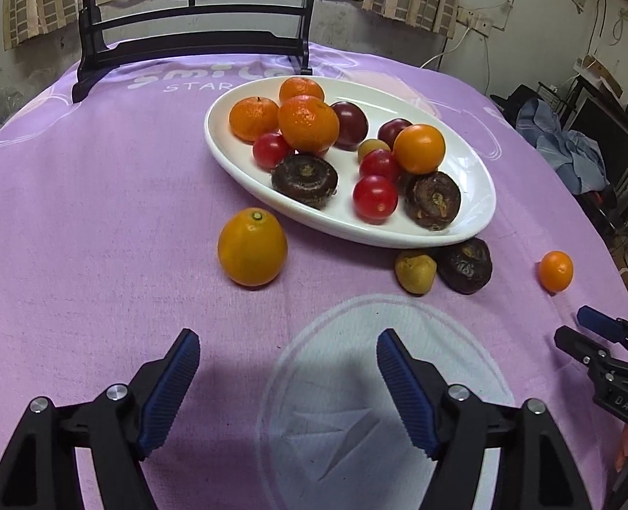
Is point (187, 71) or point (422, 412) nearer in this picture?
point (422, 412)

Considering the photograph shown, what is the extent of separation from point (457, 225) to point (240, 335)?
0.172m

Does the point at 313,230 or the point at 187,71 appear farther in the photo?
the point at 187,71

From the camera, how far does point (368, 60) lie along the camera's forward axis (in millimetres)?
455

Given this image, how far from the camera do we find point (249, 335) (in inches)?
5.63

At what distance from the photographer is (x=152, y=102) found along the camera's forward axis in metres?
0.266

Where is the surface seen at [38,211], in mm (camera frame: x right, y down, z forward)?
(-217, -37, 154)

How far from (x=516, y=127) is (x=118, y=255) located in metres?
1.247

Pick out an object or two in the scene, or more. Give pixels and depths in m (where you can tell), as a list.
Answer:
- framed stand (196, 36): 0.327 m
- water chestnut (466, 265)
- kumquat (252, 247): 0.137 m
- small fruit (415, 272): 0.166 m
- table (77, 231): 0.154 m

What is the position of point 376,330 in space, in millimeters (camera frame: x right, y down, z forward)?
(36, 42, 158)

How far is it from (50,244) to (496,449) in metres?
0.319

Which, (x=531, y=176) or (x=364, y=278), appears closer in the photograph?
(x=364, y=278)

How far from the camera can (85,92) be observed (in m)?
0.287

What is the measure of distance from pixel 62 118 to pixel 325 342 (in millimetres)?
395

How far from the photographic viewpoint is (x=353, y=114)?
230 mm

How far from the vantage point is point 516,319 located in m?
0.182

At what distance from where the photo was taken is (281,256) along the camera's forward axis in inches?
5.88

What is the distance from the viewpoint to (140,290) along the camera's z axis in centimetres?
14.3
